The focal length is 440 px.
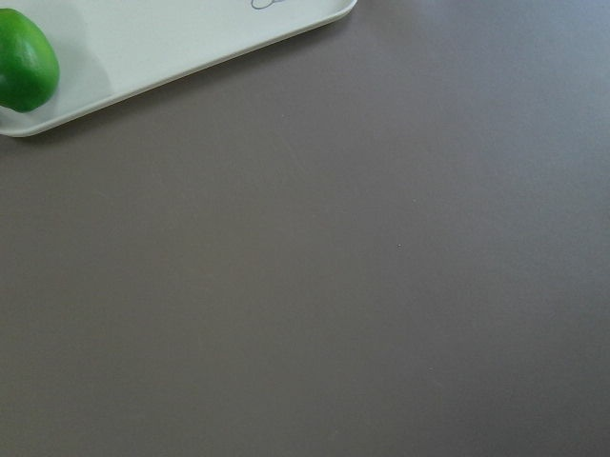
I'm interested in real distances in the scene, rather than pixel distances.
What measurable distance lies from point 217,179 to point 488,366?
0.24m

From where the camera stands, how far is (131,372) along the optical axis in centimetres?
29.3

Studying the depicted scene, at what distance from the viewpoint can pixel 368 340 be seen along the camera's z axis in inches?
12.34

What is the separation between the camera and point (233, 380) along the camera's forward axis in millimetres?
299

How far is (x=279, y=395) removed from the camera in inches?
11.81

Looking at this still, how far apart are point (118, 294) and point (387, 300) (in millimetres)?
187

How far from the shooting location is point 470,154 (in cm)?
34.8

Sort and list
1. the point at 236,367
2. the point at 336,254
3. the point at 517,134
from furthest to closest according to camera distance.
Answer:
the point at 517,134 → the point at 336,254 → the point at 236,367

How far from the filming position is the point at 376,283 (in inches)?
12.67

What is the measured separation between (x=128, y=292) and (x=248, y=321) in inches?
3.30

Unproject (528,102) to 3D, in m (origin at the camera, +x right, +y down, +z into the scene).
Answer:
(0.183, -0.106, 0.363)

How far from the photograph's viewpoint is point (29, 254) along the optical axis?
0.30 m

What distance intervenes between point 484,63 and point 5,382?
0.42 metres

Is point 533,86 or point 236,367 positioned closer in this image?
point 236,367

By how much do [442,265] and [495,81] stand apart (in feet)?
0.53

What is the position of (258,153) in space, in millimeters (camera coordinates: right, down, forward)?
(-35, -58, 330)

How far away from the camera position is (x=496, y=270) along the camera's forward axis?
333 millimetres

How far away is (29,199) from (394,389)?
11.26 inches

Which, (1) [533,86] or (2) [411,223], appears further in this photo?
(1) [533,86]

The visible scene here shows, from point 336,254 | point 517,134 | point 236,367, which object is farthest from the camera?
point 517,134

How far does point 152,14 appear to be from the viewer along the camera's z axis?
33.8cm

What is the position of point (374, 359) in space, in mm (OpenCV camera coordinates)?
(48, 90, 311)
